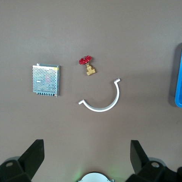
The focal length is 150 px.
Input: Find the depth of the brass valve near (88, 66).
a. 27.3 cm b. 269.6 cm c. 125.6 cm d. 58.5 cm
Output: d. 58.5 cm
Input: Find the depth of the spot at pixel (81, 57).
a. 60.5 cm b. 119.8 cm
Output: a. 60.5 cm
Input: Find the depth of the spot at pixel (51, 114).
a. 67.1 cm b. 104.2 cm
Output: a. 67.1 cm
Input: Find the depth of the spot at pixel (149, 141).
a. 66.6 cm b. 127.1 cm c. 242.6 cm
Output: a. 66.6 cm
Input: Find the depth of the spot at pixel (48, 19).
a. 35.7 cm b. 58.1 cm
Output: b. 58.1 cm
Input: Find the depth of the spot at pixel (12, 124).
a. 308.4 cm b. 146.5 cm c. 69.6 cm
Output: c. 69.6 cm
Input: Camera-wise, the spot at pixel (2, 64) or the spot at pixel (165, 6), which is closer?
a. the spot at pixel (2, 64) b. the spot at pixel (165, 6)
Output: b. the spot at pixel (165, 6)
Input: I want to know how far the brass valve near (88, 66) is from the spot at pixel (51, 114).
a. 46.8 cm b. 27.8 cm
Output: b. 27.8 cm
